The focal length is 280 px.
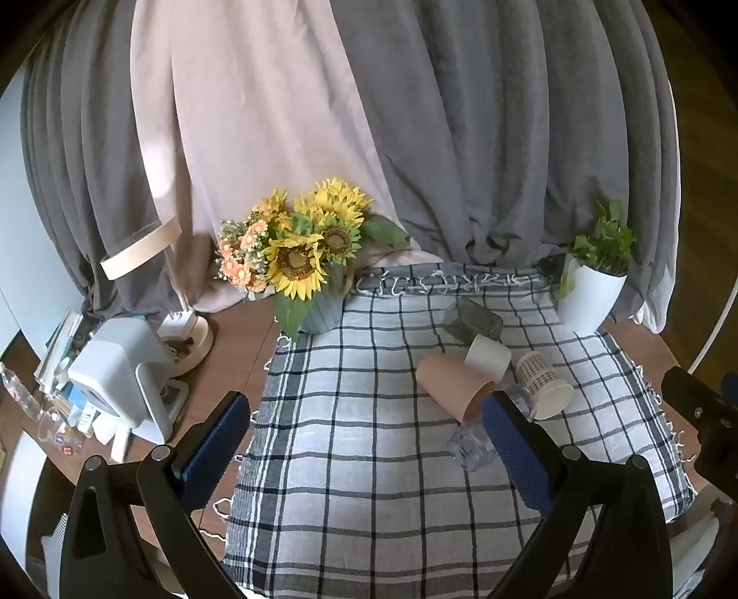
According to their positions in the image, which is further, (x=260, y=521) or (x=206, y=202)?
(x=206, y=202)

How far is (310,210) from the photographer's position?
15.67 inches

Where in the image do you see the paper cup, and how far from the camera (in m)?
(544, 380), 0.334 m

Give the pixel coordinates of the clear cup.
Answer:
[471, 445]

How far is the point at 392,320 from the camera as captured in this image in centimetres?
56.5

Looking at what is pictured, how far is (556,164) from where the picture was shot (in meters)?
0.436

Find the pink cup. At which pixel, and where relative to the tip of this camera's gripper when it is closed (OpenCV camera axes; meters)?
(452, 385), offset (0.116, 0.061, 0.225)

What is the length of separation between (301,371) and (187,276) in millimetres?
426

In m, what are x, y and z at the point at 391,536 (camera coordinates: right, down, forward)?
(0.030, 0.265, 0.258)

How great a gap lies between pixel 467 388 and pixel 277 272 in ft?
0.987

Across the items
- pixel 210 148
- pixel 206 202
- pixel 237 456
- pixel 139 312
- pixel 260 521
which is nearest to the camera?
pixel 260 521

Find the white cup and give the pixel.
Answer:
(487, 357)

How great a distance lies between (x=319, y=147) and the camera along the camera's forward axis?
45.4cm

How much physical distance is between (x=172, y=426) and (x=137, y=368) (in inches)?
5.81

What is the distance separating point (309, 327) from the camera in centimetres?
54.8

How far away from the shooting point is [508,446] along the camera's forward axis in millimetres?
81

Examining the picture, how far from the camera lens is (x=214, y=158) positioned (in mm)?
424

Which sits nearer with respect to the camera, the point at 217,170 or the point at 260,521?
the point at 260,521

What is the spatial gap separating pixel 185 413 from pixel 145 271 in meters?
0.485

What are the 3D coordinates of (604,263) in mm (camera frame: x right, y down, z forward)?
(426, -89, 366)

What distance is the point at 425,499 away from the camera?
291 mm
